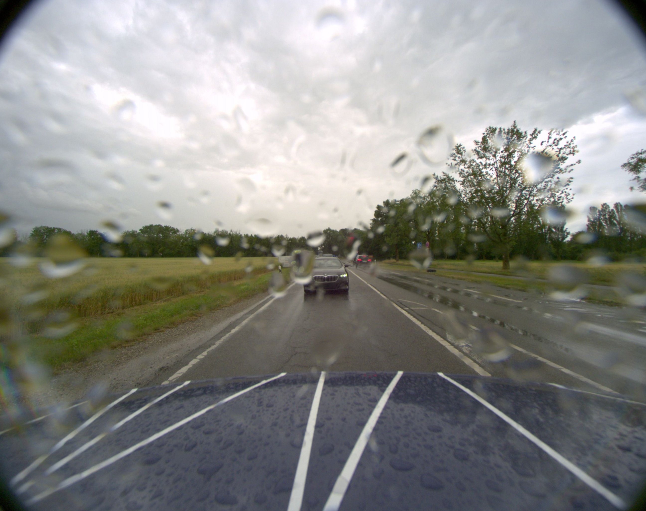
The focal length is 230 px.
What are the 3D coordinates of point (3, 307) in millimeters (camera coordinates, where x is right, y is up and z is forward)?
(-7753, -1196, 5474)

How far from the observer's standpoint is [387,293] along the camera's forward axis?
31.9 ft

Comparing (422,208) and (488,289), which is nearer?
(488,289)

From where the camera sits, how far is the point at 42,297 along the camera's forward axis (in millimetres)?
6483

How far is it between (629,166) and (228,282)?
23098 millimetres

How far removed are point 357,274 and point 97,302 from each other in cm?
1536

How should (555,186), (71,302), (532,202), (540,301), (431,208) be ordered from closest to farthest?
1. (71,302)
2. (540,301)
3. (555,186)
4. (532,202)
5. (431,208)

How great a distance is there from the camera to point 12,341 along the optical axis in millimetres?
5225

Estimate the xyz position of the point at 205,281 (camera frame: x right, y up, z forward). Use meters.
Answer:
(-7.09, -1.38, 13.61)

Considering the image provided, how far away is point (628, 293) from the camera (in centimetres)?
993

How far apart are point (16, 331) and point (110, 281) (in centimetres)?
527

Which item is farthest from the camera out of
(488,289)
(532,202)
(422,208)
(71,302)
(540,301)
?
(422,208)

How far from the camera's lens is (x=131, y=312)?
800cm

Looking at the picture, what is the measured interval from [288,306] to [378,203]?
44.7m

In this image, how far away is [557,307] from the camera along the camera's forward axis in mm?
7586

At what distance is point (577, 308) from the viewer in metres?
7.57

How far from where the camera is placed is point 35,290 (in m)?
7.31

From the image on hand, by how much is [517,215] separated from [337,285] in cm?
2175

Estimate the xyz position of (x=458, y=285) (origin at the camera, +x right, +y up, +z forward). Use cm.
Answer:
(767, -157, 1292)

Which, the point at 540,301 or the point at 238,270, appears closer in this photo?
the point at 540,301

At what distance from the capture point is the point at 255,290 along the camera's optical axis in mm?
10130

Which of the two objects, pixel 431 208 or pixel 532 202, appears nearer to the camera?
pixel 532 202

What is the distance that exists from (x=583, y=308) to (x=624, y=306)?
6.30 feet
